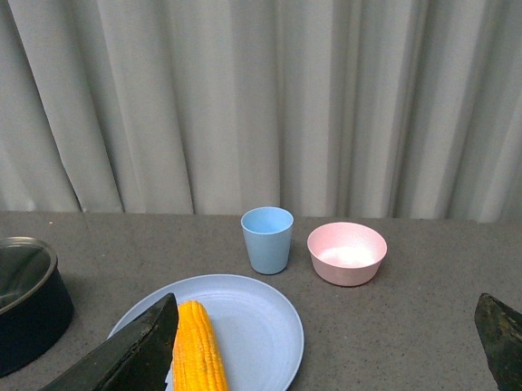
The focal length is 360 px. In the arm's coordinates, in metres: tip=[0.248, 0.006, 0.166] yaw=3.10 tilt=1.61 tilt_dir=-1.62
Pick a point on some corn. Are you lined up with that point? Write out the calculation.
Corn: pixel (198, 367)
Spot straight below the gripper: below the picture
Error right in the picture ~ -0.103 m
Error up in the picture ~ 0.166 m
Picture right, in the arm's axes = (cos(yaw), sin(yaw)) = (cos(3.10), sin(3.10)) = (-0.999, 0.042)
Picture up, in the arm's axes = (-sin(yaw), cos(yaw)) = (-0.042, -0.999)
Move = error right * picture right + error up * picture up = -0.103 * (-0.999, 0.042) + 0.166 * (-0.042, -0.999) = (0.096, -0.170) m
New position = tip + move = (0.248, 0.006) + (0.096, -0.170) = (0.344, -0.164) m
Distance to move = sqrt(0.096**2 + (-0.170)**2) = 0.195 m
Lined up (within 0.02 m)? 0.195 >= 0.02, so no
